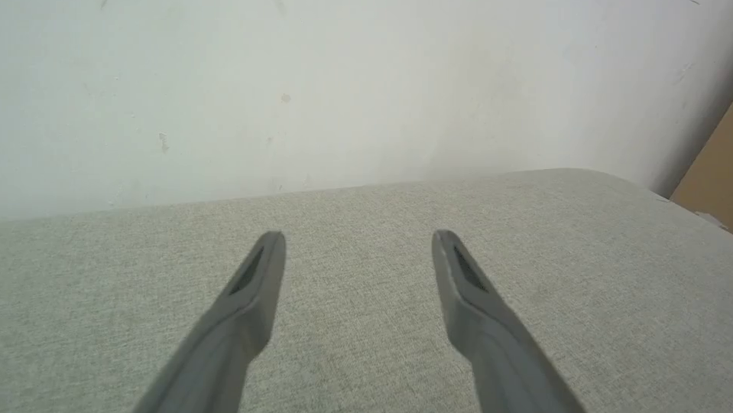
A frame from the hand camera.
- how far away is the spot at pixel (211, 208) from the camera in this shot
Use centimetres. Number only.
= 29.3
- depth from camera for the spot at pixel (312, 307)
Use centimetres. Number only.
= 20.3
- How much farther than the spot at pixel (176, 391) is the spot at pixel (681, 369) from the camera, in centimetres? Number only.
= 13.3
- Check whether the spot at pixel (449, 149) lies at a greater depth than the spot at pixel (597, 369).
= yes
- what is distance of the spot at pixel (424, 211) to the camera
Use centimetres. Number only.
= 31.2
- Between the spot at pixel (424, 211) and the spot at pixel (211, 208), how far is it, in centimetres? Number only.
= 16.9
